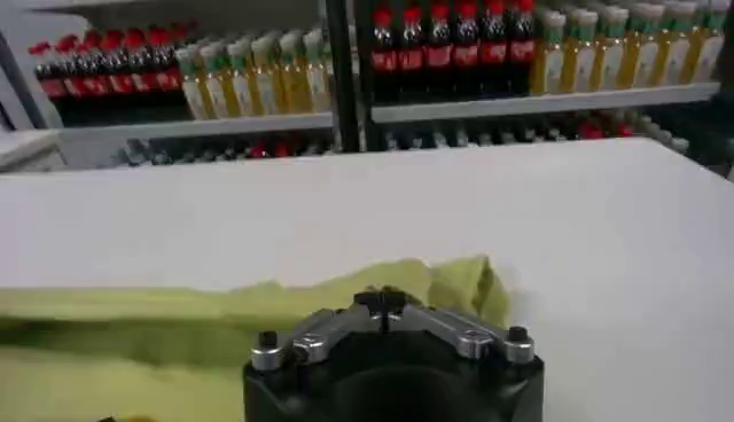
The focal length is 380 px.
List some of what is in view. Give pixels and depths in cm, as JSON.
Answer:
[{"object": "fabric", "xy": [231, 315], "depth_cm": 28.9}]

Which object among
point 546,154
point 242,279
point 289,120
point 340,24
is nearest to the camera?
point 242,279

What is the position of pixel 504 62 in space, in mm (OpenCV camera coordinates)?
(348, -409, 993)

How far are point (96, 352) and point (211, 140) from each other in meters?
1.201

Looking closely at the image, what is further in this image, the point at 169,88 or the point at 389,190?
the point at 169,88

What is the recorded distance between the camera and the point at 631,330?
10.17 inches

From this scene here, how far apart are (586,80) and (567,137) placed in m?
0.189

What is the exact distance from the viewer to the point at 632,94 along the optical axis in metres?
0.970

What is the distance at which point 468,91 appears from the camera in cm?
104.3

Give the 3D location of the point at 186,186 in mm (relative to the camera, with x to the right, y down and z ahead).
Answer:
(-264, -46, 539)

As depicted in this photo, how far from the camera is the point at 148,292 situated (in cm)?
32.4

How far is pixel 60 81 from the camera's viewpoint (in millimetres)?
1102

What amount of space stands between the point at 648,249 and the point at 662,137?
989mm

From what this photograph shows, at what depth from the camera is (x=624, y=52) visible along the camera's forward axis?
0.955 metres

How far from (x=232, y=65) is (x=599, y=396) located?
3.679ft

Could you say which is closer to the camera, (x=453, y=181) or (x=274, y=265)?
(x=274, y=265)

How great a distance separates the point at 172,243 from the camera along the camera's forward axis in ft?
1.340

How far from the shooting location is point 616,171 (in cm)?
46.6
